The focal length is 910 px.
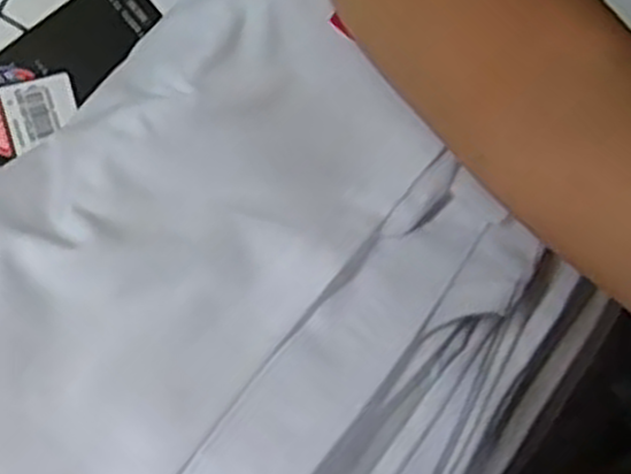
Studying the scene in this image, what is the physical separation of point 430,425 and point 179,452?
121 millimetres

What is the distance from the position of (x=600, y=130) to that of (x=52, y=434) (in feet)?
0.717

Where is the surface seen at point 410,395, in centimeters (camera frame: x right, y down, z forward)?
(3.9, 6.7, 39.5)

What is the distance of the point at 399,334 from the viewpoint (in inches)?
15.25

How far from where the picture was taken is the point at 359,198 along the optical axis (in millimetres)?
406

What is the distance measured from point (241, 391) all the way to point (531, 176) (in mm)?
135

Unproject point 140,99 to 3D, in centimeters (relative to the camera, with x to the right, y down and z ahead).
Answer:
(-7.6, -6.0, 38.7)

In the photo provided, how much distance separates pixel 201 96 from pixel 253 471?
0.523 feet

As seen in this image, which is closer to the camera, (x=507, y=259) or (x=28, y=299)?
(x=28, y=299)

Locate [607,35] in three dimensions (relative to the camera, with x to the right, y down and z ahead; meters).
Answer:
(0.104, -0.073, 0.332)

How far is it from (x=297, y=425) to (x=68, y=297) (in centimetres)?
10.0

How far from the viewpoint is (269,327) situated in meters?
0.368

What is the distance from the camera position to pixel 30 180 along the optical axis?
0.369 meters

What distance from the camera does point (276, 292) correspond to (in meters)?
0.376

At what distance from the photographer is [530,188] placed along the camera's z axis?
1.105 ft

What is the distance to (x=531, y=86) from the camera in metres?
0.331

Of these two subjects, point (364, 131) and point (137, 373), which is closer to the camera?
point (137, 373)

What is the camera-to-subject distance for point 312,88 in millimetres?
408

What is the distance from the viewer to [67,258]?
13.69 inches

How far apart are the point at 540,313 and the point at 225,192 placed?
163 millimetres
